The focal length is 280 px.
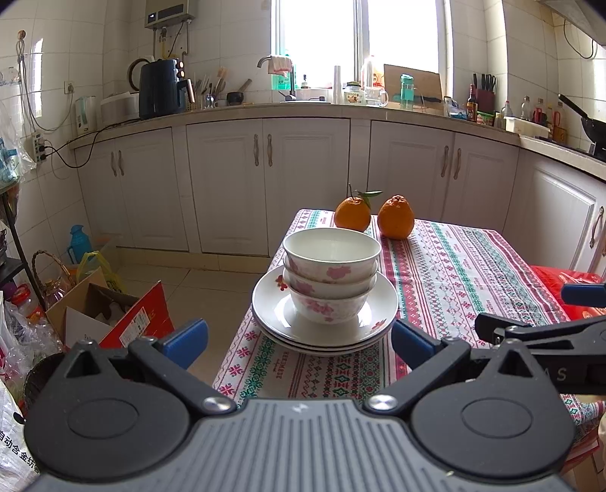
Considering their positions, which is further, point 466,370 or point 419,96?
point 419,96

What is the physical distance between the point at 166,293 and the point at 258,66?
1.258m

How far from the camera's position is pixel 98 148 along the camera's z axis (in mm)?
1209

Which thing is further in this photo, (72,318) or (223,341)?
(223,341)

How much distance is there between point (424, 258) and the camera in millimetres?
519

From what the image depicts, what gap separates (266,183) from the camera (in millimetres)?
1239

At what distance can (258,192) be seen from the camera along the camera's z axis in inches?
49.79

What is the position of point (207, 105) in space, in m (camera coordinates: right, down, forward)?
(-0.492, -0.793, 1.288)

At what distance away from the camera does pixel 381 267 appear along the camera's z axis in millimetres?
491

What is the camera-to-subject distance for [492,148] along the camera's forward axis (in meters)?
0.996

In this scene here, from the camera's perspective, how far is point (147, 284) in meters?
1.379

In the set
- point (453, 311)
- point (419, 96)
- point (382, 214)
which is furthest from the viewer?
point (419, 96)

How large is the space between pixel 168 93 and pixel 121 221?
0.793 meters

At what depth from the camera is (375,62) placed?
1.325 meters

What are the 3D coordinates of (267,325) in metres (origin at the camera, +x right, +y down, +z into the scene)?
(-0.035, 0.075, 0.295)

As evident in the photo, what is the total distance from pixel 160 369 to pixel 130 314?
73.3 cm

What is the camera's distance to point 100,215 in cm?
142.1

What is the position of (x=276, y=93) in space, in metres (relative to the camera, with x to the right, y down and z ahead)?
(-0.136, -0.936, 1.443)

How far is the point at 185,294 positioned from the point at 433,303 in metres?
1.215

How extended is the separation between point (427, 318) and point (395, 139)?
93.6 centimetres

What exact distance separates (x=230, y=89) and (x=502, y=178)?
1.561 metres

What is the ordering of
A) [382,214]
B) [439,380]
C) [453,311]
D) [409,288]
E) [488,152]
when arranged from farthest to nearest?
[488,152] → [382,214] → [409,288] → [453,311] → [439,380]

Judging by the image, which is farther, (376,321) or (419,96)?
(419,96)
